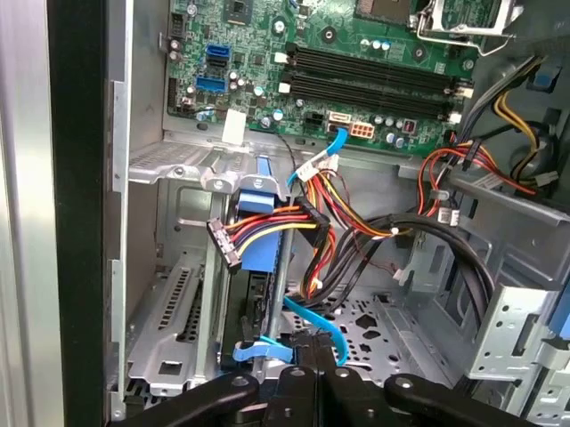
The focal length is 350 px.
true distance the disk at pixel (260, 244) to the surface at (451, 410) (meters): 0.107
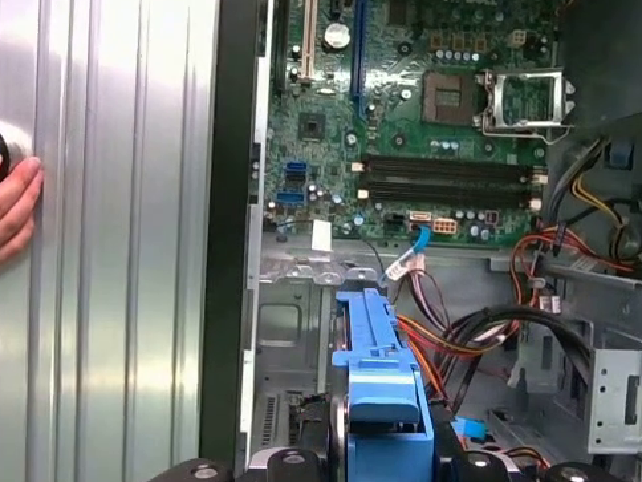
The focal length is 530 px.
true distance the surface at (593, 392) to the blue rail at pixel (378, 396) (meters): 0.226
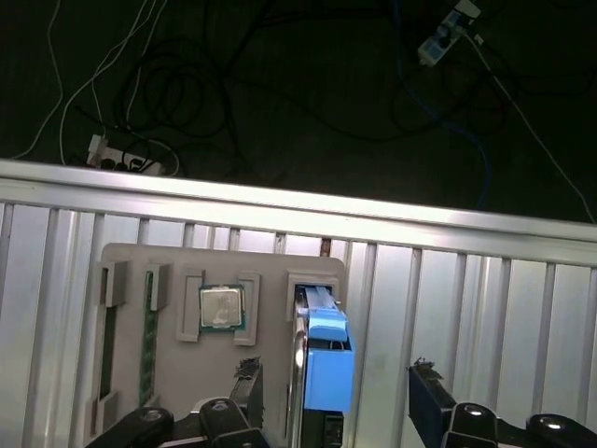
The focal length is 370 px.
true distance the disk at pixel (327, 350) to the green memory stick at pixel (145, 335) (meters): 0.185
